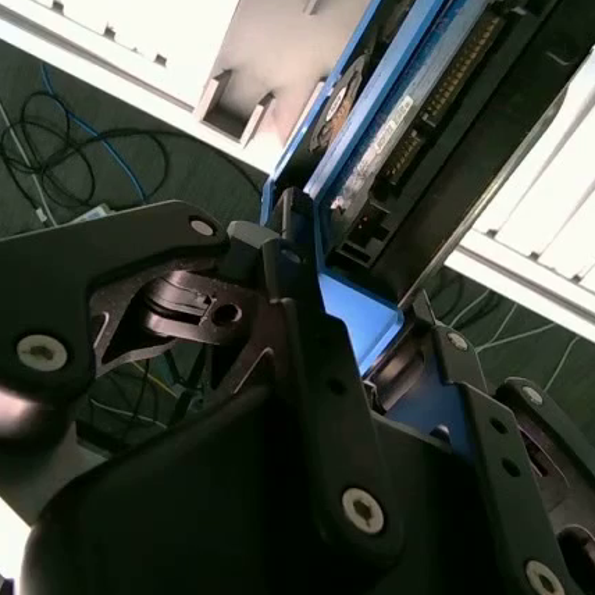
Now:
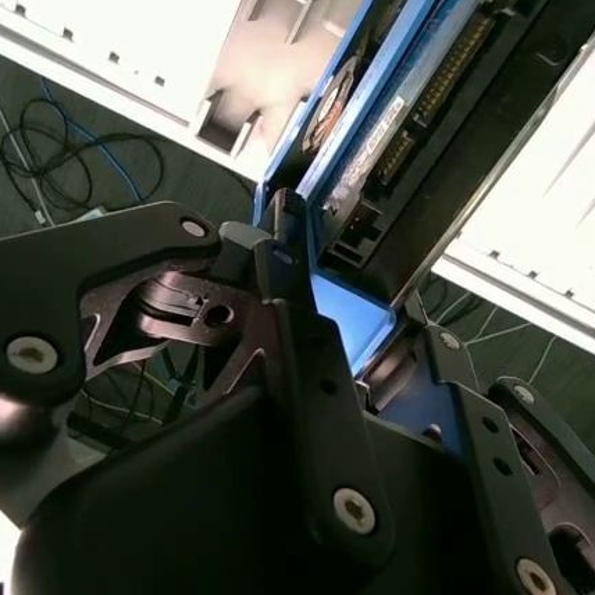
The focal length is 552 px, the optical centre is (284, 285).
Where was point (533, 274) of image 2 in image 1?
[576, 278]
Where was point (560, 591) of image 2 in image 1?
on the gripper
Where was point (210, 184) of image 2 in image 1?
[217, 181]
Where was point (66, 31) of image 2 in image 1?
[55, 2]
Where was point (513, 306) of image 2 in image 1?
[553, 313]
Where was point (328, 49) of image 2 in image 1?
[352, 21]
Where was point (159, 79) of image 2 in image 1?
[160, 58]
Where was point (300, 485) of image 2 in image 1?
on the gripper
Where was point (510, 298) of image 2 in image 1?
[550, 304]
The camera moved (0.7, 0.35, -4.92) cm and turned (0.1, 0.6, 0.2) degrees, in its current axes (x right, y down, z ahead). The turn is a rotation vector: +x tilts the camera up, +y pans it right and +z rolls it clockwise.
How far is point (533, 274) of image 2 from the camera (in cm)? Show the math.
In image 1: (576, 278)
Lens distortion: small
Corrected for the turn = (576, 278) rotated by (-0.1, -0.6, -0.2) degrees = (569, 278)
Parallax in x = 569 - 533 = 36 px
Pixels from centre = 569 - 284 = 285 px
Depth = (focal length × move right - pixels from centre × move ahead) / parallax = (552 × 0.7 - 285 × (-4.92)) / 36 = (386.4 - (-1402.2)) / 36 = 1788.6 / 36 = 49.7 cm
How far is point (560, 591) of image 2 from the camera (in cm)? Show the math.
In image 1: it moves with the camera, so can't triangulate
Estimated depth ≈ 7.2 cm
